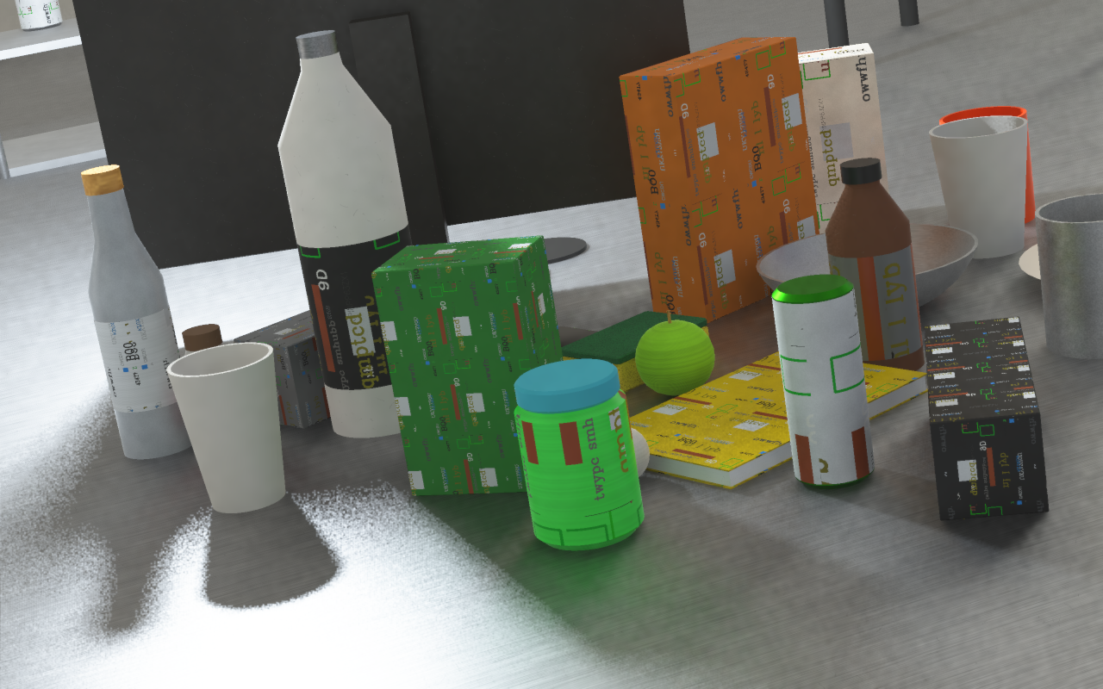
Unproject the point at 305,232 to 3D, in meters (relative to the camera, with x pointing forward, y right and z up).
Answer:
(1.553, -0.188, 0.085)

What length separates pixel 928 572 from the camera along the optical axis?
118.3 centimetres

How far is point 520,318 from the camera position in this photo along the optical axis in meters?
1.37

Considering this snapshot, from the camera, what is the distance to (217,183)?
191.7cm

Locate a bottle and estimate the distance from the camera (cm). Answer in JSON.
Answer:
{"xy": [344, 230], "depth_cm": 153.8}

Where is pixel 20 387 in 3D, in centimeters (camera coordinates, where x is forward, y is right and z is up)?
(189.1, -49.5, -4.1)

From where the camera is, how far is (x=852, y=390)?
1314 millimetres

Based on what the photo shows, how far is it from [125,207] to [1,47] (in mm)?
1597

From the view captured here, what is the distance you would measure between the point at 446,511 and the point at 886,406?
0.33m

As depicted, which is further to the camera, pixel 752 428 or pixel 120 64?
pixel 120 64

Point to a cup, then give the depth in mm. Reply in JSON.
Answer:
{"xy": [984, 179], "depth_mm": 1776}

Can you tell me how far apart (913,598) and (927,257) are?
2.142 feet

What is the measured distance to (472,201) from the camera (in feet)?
6.31

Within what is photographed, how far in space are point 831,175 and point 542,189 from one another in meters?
0.28

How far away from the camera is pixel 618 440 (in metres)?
1.28

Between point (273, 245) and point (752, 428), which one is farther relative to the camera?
point (273, 245)

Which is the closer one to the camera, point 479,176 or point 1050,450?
point 1050,450

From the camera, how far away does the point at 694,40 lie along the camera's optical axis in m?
3.33

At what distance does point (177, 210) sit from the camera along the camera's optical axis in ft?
6.31
